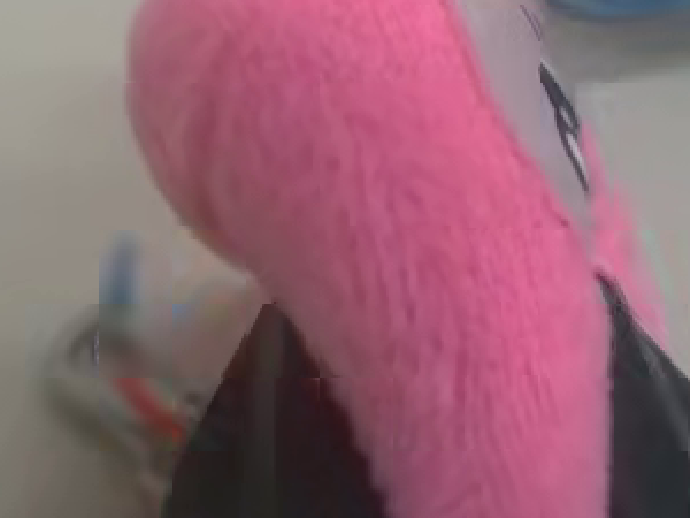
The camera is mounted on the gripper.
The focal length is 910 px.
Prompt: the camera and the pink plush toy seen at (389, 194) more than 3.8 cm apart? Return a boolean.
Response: True

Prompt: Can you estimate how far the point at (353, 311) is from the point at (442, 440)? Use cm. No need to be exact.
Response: About 1 cm

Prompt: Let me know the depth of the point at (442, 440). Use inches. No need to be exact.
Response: About 2 in

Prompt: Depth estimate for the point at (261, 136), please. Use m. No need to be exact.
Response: About 0.07 m

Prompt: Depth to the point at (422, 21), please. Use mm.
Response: About 67 mm

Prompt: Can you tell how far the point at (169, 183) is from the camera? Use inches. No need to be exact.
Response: About 3 in

